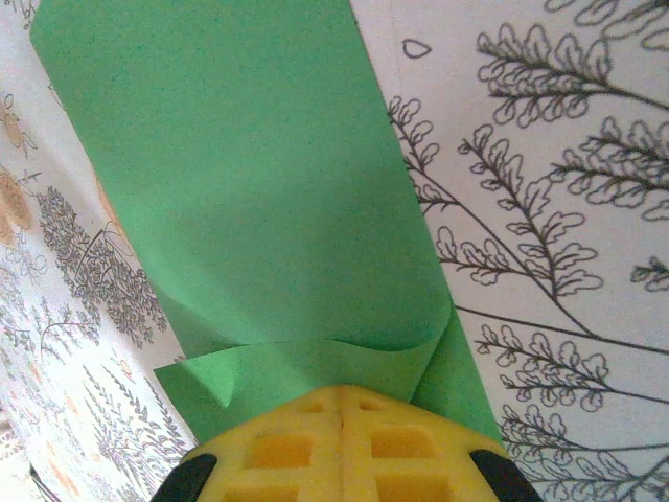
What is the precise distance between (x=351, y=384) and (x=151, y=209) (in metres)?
0.07

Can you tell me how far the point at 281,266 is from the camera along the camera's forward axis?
0.09 meters

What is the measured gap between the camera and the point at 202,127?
89mm

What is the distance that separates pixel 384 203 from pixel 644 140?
0.04m

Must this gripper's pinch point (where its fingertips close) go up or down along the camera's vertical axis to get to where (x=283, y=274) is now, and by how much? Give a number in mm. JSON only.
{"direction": "up", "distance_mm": 30}

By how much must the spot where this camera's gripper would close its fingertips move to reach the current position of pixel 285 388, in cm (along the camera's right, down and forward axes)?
(-1.5, 0.0, 1.2)

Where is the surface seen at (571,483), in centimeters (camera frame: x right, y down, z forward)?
(3.9, 3.9, 6.7)

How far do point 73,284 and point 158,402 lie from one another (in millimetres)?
63

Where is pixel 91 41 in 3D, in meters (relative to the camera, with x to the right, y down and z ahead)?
(-0.062, -0.053, 0.102)

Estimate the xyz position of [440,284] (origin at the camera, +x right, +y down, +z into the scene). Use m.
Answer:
(0.017, 0.006, 0.068)

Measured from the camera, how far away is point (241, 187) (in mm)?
88

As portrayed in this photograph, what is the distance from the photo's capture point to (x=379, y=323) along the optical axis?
78mm

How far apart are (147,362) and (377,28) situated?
5.76 inches

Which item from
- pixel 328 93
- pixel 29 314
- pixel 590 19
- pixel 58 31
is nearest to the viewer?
pixel 590 19

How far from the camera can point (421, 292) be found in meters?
0.07

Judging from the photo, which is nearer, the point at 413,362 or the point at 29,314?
the point at 413,362

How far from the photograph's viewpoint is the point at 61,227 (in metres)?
0.16

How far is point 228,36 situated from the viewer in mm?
75

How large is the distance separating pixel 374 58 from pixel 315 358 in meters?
0.06

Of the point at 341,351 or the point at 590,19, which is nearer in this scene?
the point at 590,19

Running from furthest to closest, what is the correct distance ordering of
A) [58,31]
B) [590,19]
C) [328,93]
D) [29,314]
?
[29,314]
[58,31]
[328,93]
[590,19]

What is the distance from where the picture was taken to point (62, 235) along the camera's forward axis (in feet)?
0.53

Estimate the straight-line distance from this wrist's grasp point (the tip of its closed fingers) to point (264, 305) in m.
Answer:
0.03

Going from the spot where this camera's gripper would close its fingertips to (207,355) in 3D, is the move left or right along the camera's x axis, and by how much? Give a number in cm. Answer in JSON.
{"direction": "left", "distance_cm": 4.0}

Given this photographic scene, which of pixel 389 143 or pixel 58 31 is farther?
pixel 58 31

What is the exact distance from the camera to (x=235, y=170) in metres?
0.09

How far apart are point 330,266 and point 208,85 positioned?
0.04 meters
